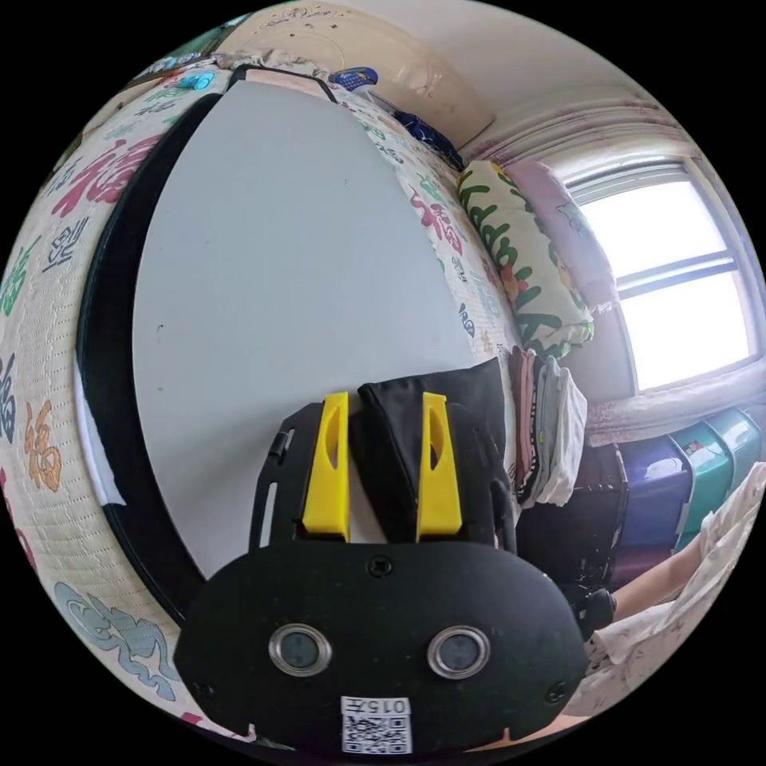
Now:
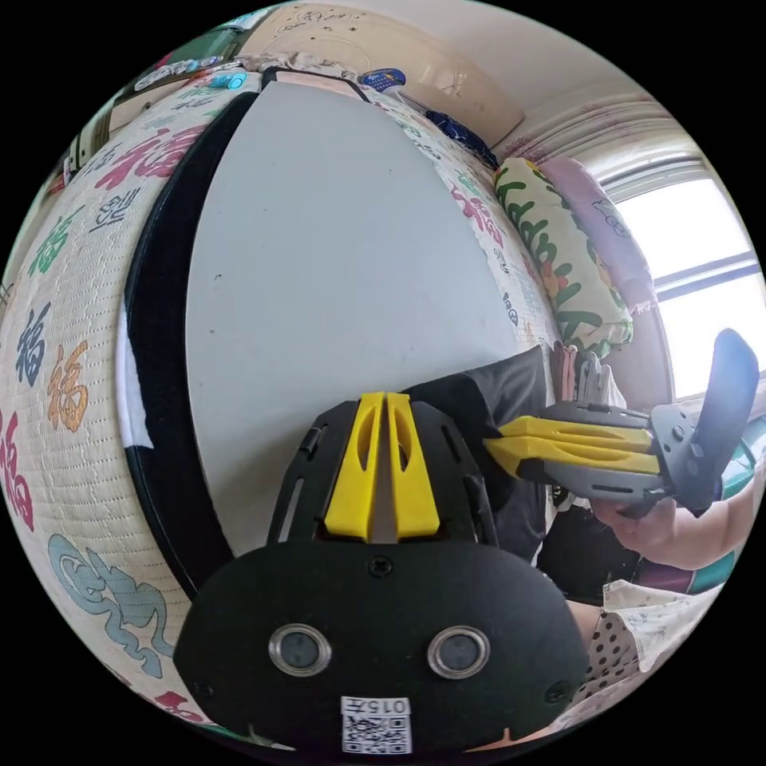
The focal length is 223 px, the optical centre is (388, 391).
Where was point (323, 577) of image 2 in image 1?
on the gripper
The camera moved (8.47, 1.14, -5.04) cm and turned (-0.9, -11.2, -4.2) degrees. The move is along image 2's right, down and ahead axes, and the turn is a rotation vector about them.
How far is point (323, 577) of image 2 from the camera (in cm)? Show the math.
Same point in image 1: it moves with the camera, so can't triangulate
Depth by eye ≈ 4.4 cm
